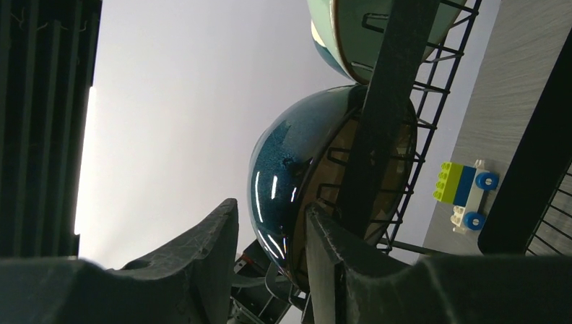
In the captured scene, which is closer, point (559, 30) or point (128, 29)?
point (559, 30)

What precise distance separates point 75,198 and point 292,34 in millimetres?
2463

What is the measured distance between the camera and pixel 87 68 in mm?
2126

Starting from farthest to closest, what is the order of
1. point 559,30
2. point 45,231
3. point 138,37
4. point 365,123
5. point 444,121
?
point 45,231 → point 138,37 → point 444,121 → point 559,30 → point 365,123

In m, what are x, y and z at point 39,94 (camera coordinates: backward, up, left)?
(-1.847, 0.412, 1.506)

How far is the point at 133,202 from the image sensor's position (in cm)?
87.7

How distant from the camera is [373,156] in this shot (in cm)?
13.9

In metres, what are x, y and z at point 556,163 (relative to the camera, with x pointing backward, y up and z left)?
(-0.318, -0.001, -0.271)

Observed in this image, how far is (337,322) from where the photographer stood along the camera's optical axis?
70 millimetres

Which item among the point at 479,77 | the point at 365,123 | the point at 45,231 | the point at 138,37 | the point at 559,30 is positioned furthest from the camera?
the point at 45,231

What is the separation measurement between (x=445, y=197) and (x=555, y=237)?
0.541ft

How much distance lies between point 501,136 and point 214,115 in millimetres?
614

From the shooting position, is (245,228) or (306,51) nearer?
(306,51)

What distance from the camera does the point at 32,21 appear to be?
5.280ft

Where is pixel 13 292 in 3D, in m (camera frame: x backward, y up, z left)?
(-0.030, -0.013, 0.028)

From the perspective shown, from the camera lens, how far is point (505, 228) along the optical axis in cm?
34.1

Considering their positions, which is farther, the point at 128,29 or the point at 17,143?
the point at 17,143

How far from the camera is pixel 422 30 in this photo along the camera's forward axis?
0.410 feet

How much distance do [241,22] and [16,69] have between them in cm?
166.9

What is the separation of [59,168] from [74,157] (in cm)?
14.7

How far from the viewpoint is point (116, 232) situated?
0.90 m

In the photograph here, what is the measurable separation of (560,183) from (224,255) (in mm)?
370

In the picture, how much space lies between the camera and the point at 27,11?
5.240ft
